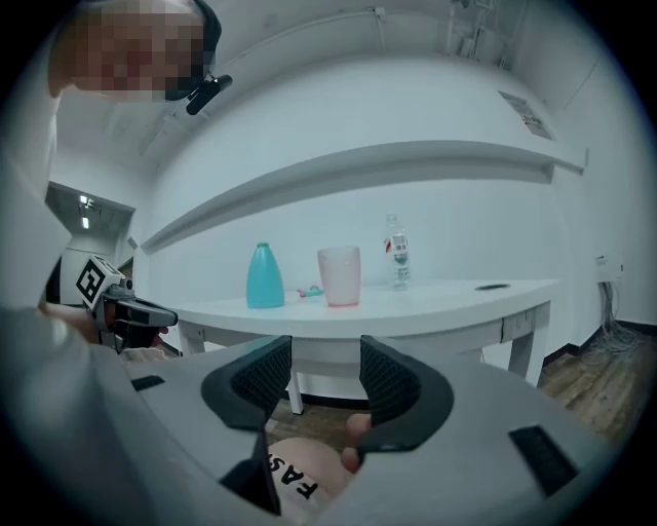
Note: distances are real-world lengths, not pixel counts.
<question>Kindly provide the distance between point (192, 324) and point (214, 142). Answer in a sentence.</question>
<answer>Point (192, 324) and point (214, 142) are 71.8 inches apart.</answer>
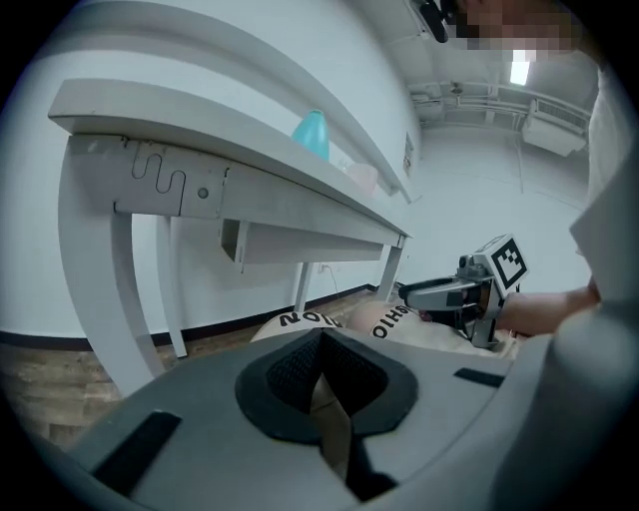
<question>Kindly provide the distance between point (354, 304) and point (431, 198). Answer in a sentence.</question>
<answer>Point (354, 304) and point (431, 198) are 82.7 inches apart.</answer>
